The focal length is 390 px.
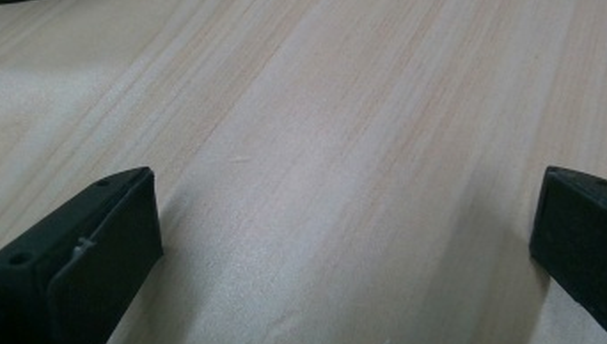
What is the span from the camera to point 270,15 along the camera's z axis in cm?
13.3

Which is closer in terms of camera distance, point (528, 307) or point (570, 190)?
point (570, 190)

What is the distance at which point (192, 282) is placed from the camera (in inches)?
3.85

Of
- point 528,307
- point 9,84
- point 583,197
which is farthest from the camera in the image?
point 9,84

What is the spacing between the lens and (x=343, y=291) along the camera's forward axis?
3.84 inches

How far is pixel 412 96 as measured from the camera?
121 millimetres

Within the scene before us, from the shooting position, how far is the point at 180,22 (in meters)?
0.132

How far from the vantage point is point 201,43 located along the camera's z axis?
0.128m

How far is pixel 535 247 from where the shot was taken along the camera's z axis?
0.320ft

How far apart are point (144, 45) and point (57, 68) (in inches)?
1.11

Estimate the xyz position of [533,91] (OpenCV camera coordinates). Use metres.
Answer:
(0.074, -0.026, 0.122)

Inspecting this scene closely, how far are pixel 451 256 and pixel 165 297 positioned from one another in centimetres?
7.3

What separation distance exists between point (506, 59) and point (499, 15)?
20mm

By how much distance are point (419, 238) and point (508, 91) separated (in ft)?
0.194

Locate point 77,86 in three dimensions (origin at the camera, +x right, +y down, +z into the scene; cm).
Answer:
(-7.1, -2.7, 12.1)

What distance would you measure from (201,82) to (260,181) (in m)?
0.039

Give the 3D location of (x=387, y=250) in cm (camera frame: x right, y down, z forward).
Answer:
(2.2, 2.1, 10.2)

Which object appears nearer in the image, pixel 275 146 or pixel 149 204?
pixel 149 204

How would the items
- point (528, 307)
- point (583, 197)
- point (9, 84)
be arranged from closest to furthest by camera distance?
point (583, 197), point (528, 307), point (9, 84)

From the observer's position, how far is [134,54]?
0.126m

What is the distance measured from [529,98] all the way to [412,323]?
3.16 inches

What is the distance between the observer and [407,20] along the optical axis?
0.438 feet
